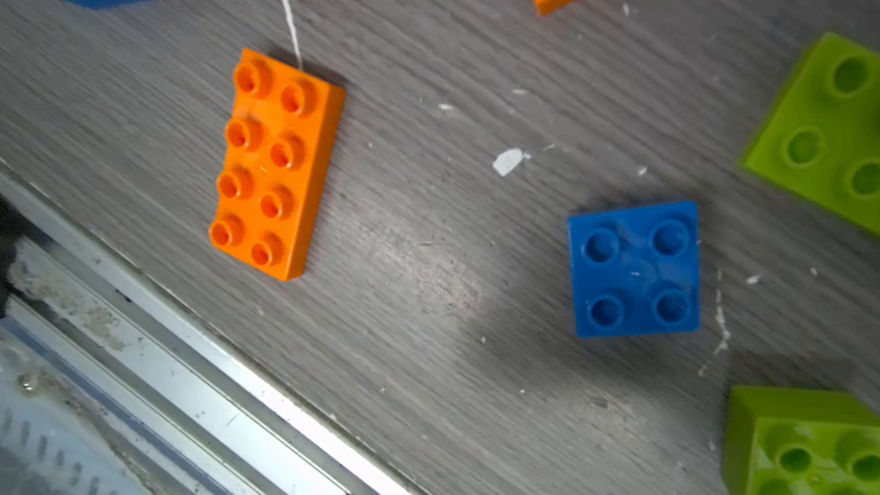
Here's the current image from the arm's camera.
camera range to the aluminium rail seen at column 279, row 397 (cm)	16
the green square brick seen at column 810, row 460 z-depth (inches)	4
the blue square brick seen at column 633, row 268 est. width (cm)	3
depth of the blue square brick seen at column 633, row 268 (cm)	10
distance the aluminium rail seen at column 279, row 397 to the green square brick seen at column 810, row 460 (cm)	18
